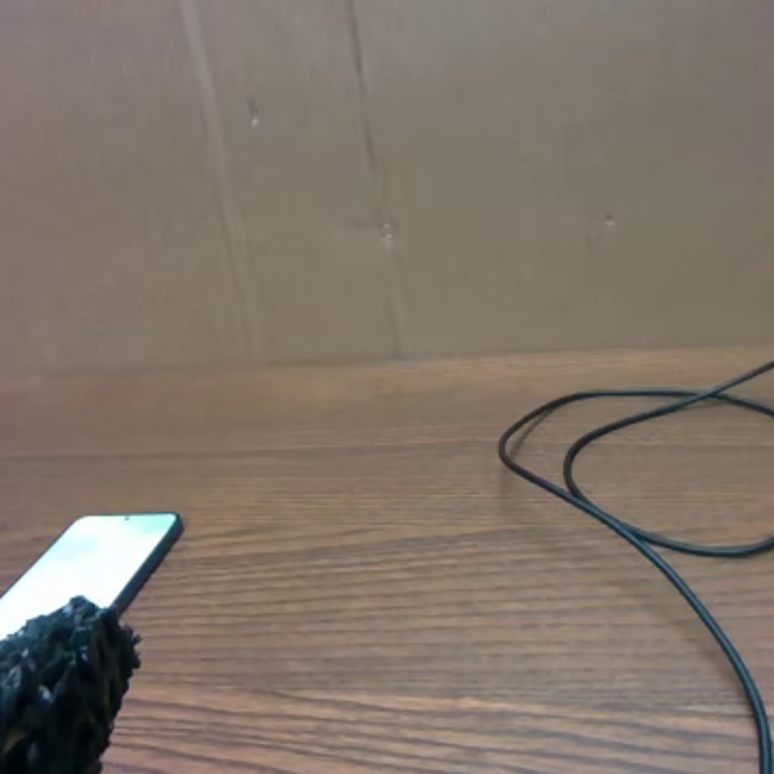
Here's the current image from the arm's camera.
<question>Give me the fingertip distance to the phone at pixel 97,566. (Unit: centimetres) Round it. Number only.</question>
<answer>38</answer>
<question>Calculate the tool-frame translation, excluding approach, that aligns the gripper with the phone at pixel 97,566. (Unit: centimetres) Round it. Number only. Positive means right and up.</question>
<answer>[-22, -19]</answer>
